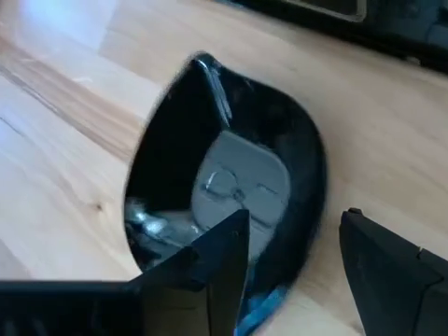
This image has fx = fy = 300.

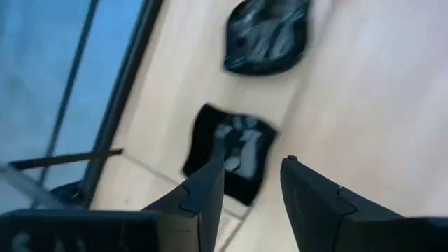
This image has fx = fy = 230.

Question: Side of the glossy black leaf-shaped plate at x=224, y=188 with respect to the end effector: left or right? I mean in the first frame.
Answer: left

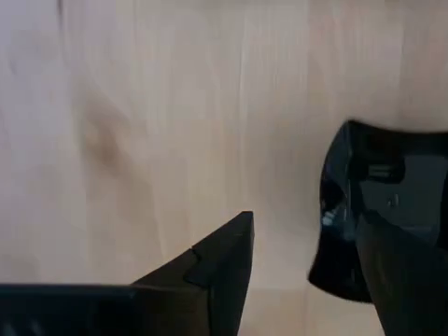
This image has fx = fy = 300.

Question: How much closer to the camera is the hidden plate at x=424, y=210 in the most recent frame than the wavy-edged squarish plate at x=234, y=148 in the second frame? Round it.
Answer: 11cm

